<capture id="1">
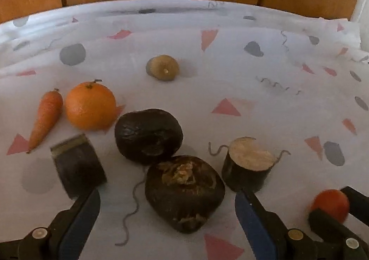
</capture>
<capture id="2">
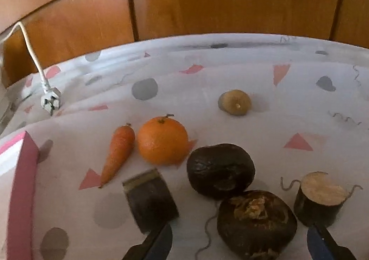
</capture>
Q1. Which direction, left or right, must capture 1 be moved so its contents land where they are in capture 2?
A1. right

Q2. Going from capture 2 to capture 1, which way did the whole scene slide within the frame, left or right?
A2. left

